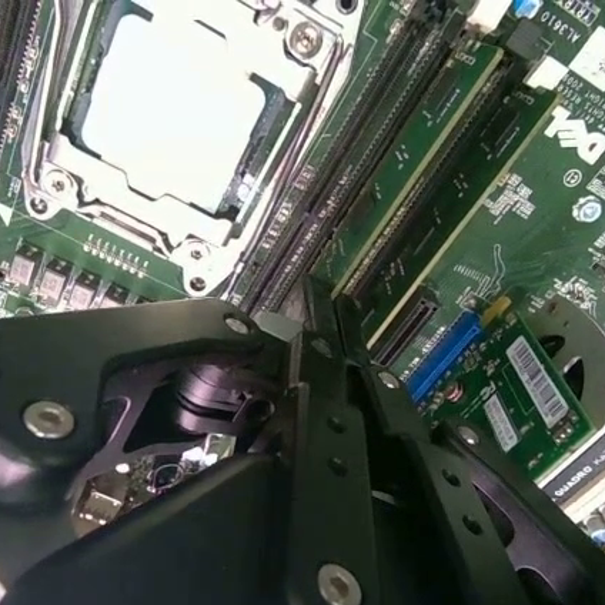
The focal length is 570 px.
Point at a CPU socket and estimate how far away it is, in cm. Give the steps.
Pixel: (167, 107)
Edges: (41, 91), (302, 155)
Apparent span = √((302 - 41)² + (155 - 91)²) = 269 px
True span ≈ 7.6 cm
Depth = focal length · true span / apparent span = 570 · 7.6 / 269 = 16.1 cm
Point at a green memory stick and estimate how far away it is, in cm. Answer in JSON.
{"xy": [408, 161], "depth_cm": 15.5}
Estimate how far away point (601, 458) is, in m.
0.133
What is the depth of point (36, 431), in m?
0.070
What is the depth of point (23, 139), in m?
0.169
